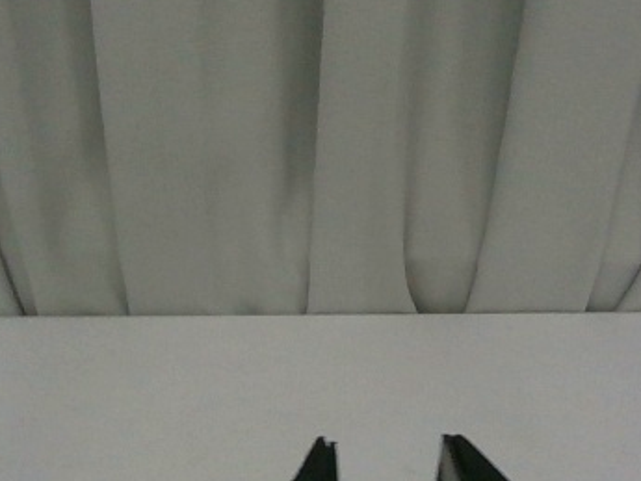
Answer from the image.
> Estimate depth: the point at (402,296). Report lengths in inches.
23 in
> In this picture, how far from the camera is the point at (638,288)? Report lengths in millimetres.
585 mm
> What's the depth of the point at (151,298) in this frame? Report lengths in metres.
0.58 m
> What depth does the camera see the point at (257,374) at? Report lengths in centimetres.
53 cm
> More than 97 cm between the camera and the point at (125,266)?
no
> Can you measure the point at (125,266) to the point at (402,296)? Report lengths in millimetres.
215 mm
